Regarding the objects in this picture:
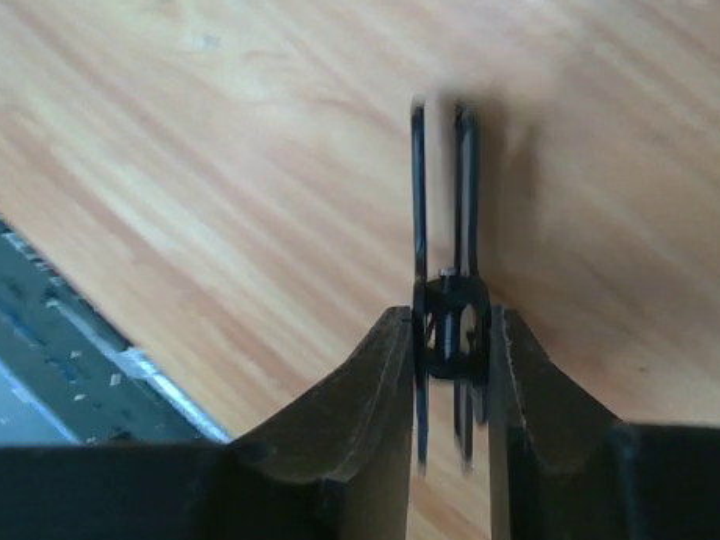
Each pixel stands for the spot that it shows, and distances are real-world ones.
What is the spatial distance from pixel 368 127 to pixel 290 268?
2.65 inches

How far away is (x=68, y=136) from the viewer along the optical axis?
28.0 centimetres

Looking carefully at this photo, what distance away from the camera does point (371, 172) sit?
0.626ft

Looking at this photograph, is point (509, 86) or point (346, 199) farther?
point (346, 199)

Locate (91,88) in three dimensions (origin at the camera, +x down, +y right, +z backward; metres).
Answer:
(-0.066, -0.097, -0.256)

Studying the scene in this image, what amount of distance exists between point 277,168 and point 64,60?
103mm

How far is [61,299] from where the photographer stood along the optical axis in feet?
1.149

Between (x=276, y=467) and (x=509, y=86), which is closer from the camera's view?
(x=276, y=467)

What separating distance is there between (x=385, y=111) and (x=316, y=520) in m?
0.137

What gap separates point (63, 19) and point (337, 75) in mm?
122

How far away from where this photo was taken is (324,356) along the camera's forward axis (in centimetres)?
24.4

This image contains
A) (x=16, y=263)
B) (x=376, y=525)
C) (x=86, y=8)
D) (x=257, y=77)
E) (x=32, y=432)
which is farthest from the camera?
(x=32, y=432)

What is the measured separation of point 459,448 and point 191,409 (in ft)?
0.501

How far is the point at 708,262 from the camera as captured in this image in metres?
0.141

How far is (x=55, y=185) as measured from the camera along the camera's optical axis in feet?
0.999

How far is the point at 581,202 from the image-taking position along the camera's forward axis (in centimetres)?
15.4

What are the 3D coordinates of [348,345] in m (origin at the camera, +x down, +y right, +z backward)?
(0.025, -0.003, -0.232)

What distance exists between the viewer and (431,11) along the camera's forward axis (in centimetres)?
15.6

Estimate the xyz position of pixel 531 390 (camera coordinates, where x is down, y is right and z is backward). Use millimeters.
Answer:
(17, 25, -94)

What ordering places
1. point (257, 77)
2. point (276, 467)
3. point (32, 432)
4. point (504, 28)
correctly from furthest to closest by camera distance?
point (32, 432), point (257, 77), point (504, 28), point (276, 467)

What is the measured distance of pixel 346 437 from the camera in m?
0.082

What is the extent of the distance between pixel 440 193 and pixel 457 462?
98 mm

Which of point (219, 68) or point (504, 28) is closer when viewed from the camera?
point (504, 28)
